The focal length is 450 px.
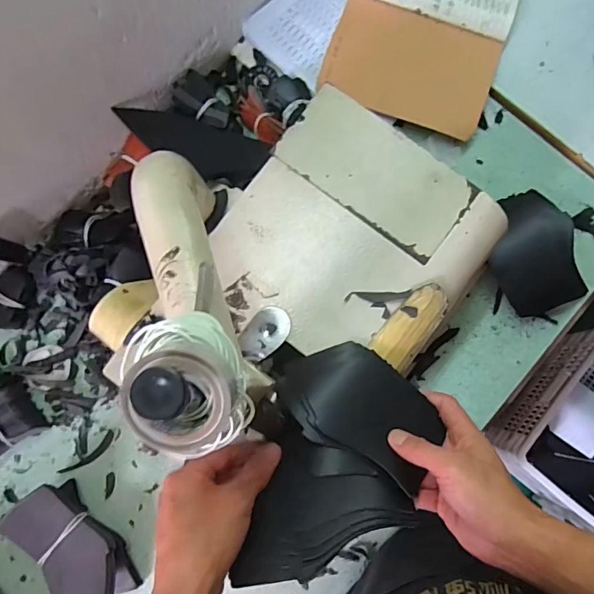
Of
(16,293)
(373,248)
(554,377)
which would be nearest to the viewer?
(373,248)

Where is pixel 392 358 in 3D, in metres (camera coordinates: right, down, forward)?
(0.090, 0.058, 0.400)

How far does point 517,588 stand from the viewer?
0.314 meters

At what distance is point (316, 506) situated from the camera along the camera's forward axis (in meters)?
0.368

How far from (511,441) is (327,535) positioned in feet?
2.734

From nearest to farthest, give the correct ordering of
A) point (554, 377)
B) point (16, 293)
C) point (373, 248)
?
point (373, 248) → point (16, 293) → point (554, 377)

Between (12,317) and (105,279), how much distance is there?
0.119 meters

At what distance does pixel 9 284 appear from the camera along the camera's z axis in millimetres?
563

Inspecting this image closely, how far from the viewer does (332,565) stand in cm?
48.6

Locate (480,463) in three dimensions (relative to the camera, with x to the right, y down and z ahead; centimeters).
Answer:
(14.0, 12.7, 31.5)

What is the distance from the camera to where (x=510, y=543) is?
0.949 feet

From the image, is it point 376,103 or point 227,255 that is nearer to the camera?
point 227,255

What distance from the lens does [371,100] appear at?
57.5 centimetres

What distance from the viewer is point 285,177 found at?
1.436 ft

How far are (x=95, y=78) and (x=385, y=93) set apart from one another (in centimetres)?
31.6

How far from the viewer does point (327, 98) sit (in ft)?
1.467

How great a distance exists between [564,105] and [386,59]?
232 mm

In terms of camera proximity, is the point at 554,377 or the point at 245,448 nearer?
the point at 245,448

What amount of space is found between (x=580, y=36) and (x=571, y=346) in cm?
73.4

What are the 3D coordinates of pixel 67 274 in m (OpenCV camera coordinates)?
(-0.252, -0.018, 0.548)

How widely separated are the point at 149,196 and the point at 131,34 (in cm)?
25.6

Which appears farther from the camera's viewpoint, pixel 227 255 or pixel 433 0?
pixel 433 0

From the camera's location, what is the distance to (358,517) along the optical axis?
34.0 cm
